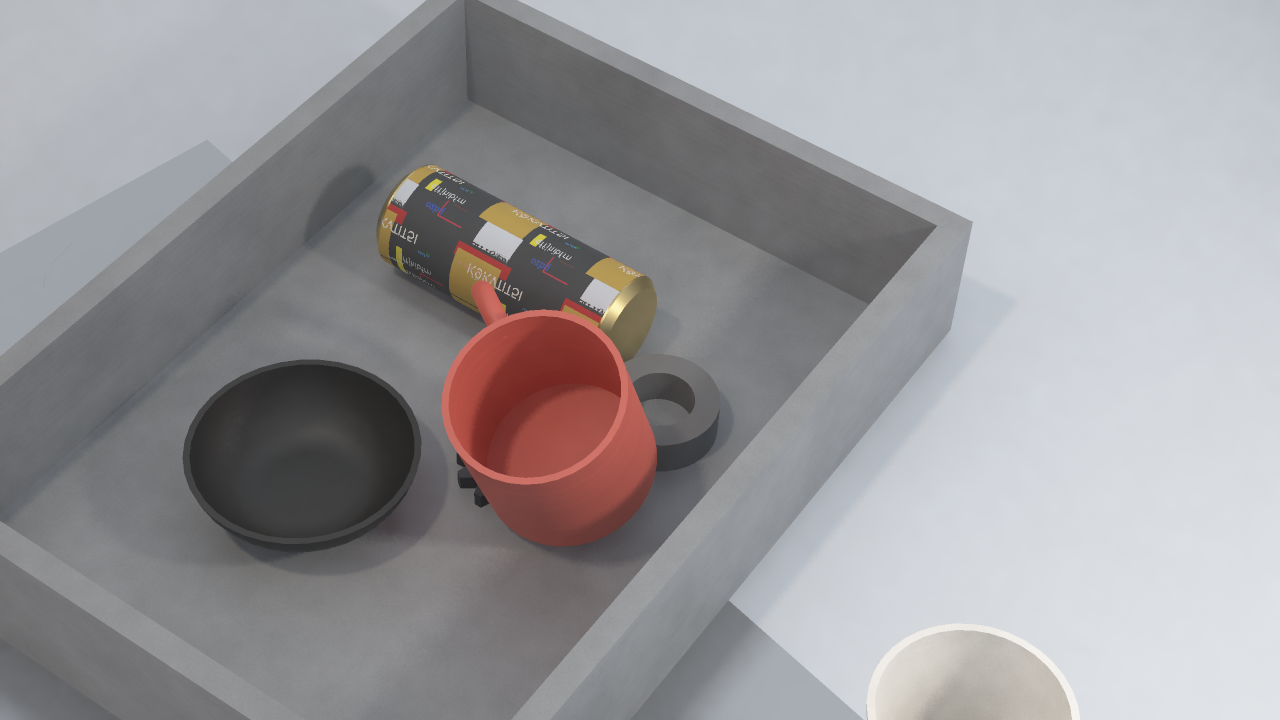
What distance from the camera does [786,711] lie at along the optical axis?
965 millimetres

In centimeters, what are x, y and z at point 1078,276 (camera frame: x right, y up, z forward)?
(22.1, 4.2, 114.3)

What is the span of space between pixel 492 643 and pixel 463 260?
7.59 inches

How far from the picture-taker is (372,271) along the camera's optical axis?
3.676 feet

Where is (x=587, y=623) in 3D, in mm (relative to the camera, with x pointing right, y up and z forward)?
(-23, -114, 987)

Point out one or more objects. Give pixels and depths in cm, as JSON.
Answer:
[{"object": "bowl", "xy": [302, 455], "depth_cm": 103.8}]

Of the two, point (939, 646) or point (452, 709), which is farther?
point (452, 709)

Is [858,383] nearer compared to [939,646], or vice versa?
[939,646]

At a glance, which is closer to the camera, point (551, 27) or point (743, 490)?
point (743, 490)

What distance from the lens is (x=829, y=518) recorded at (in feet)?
3.402

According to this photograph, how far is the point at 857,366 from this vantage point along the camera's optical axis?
100.4 centimetres

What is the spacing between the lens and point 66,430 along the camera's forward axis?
1.028m

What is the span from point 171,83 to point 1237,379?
573 millimetres

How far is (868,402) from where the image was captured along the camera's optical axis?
1.047 meters

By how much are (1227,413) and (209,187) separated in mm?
493

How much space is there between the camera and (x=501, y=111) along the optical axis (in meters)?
1.194

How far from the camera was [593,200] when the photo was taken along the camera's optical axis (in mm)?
1159

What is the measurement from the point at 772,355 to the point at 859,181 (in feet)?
0.307
